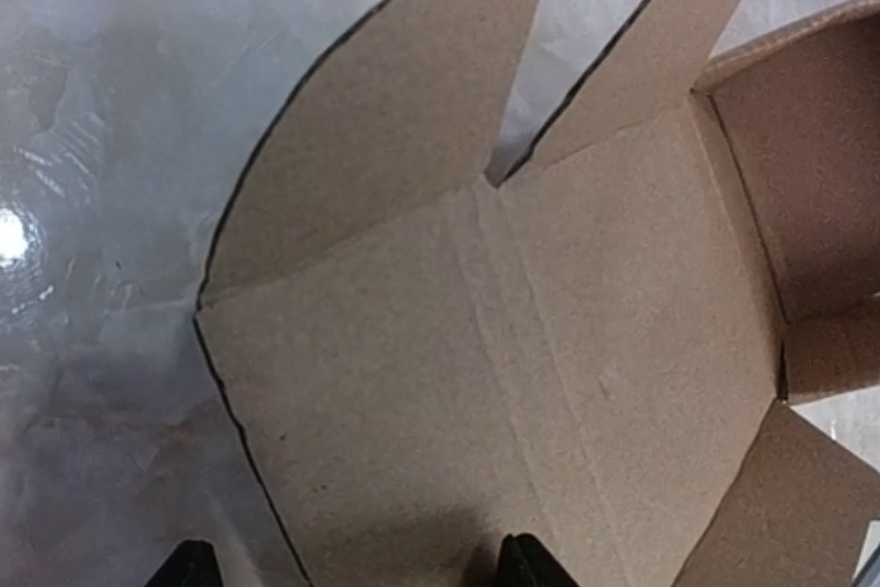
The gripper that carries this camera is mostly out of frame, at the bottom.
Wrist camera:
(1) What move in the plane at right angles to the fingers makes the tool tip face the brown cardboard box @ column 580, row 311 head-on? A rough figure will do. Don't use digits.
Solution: Right by five centimetres and up by two centimetres
